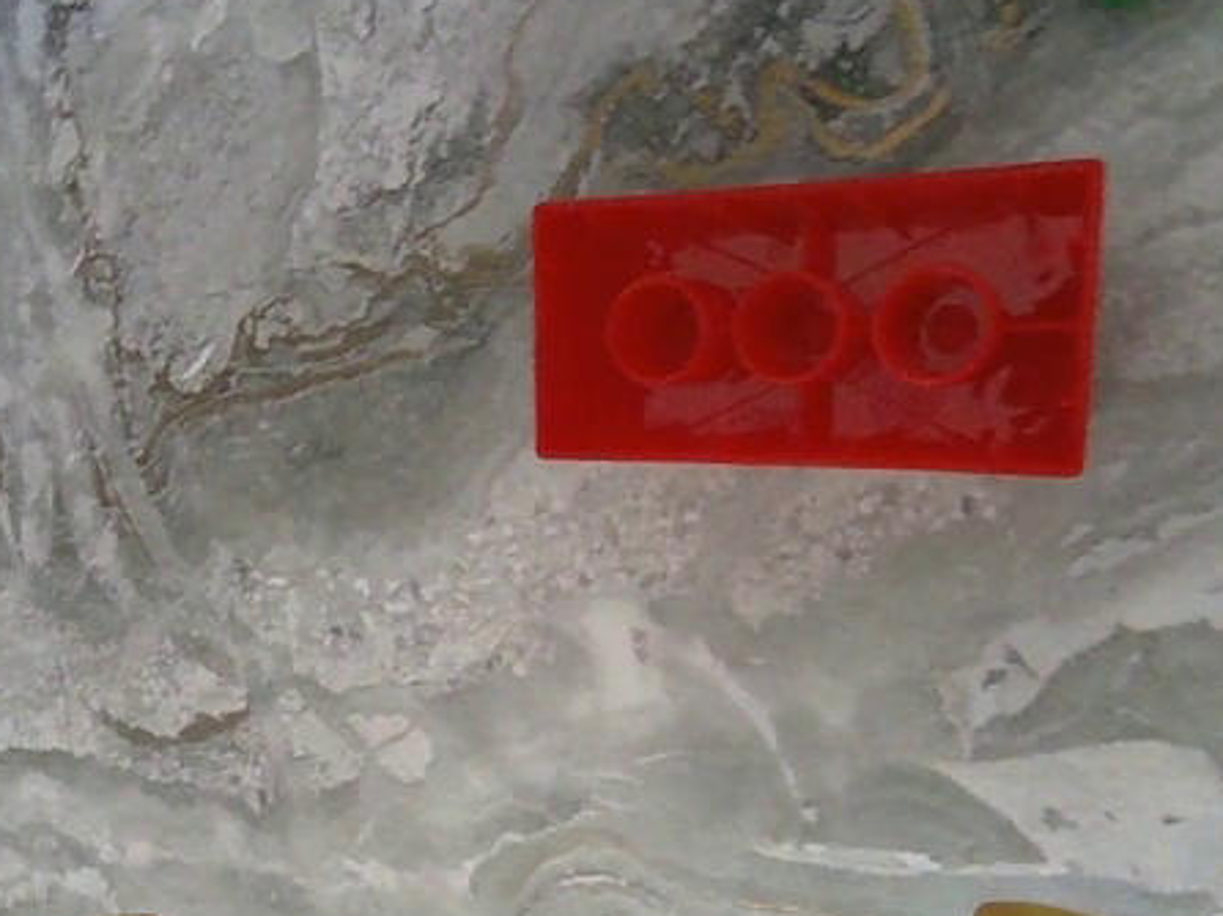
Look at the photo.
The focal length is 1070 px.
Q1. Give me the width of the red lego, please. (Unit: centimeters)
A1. About 3.1 centimetres.

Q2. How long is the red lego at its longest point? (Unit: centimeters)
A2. About 6.4 centimetres.

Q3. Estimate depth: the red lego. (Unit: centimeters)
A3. About 11.8 centimetres.

